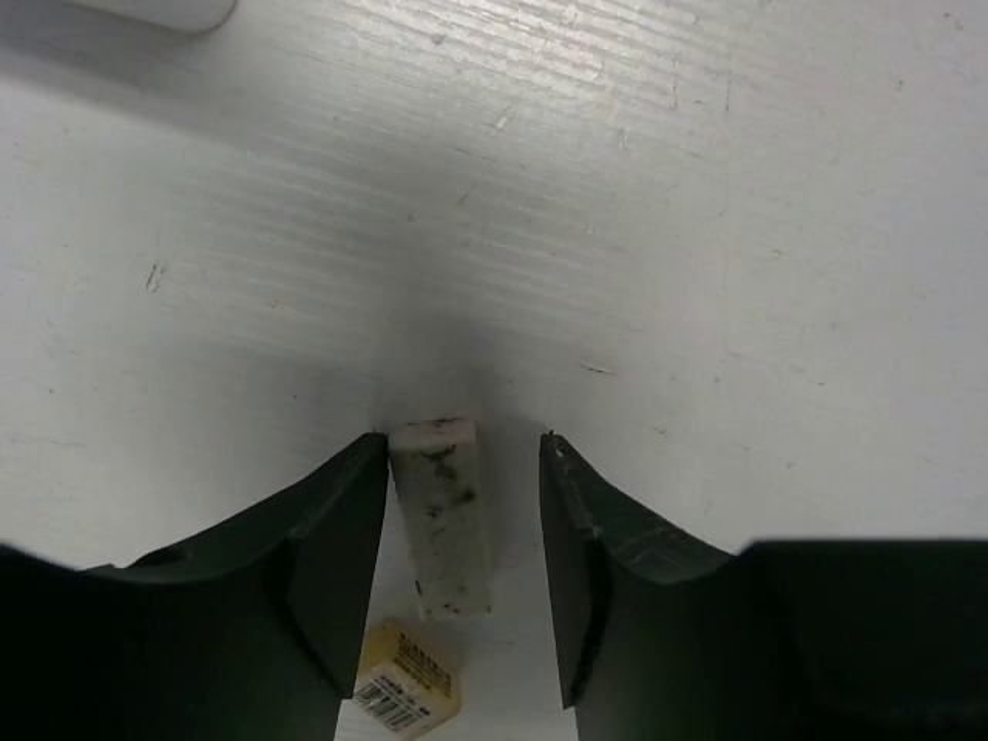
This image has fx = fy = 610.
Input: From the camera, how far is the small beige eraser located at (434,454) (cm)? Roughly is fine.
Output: 14 centimetres
